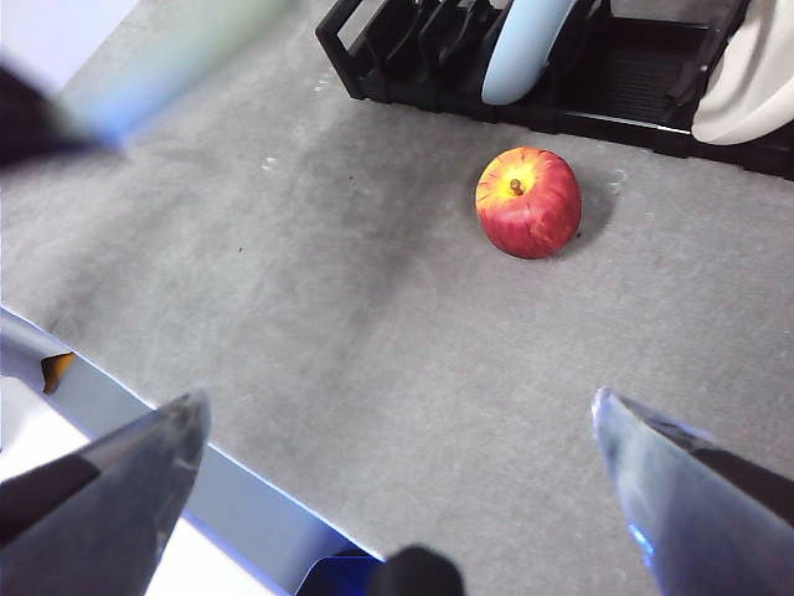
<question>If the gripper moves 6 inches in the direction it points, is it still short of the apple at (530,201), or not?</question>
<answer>Yes</answer>
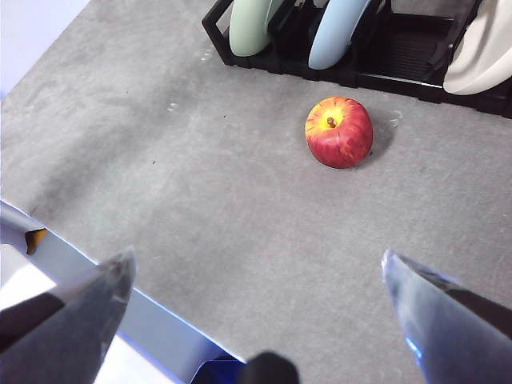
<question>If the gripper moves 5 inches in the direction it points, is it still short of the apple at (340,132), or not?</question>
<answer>Yes</answer>
